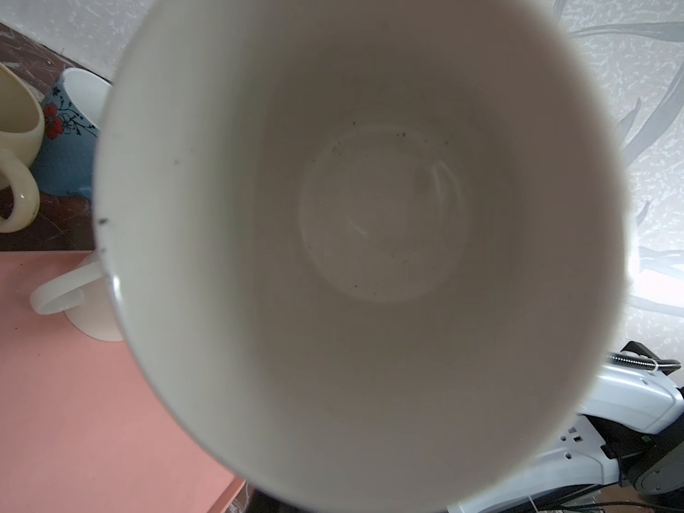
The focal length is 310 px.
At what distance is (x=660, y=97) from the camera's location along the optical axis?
1.997 feet

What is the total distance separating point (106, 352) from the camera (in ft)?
0.904

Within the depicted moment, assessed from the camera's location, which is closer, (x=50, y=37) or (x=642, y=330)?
(x=50, y=37)

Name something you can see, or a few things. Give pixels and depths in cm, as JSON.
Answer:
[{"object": "white mug", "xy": [81, 295], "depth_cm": 25.5}]

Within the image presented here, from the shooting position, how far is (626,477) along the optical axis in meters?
0.345

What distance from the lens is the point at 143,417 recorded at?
275 millimetres

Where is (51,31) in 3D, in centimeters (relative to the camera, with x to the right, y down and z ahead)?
(-42.1, -30.5, 43.5)

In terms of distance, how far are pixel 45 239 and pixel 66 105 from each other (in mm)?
118

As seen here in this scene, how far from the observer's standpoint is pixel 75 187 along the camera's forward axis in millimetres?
308

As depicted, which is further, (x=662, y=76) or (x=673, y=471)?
(x=662, y=76)

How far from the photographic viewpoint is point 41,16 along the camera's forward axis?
41.5cm

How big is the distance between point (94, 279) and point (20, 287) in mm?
69

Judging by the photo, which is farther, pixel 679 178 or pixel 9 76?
pixel 679 178

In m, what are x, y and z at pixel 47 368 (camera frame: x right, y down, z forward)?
(-0.229, 0.081, 0.231)

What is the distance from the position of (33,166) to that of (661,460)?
0.673 metres

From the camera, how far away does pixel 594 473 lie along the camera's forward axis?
0.354 metres

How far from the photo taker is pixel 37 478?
19.7 cm

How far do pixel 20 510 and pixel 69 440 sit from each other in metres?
0.042
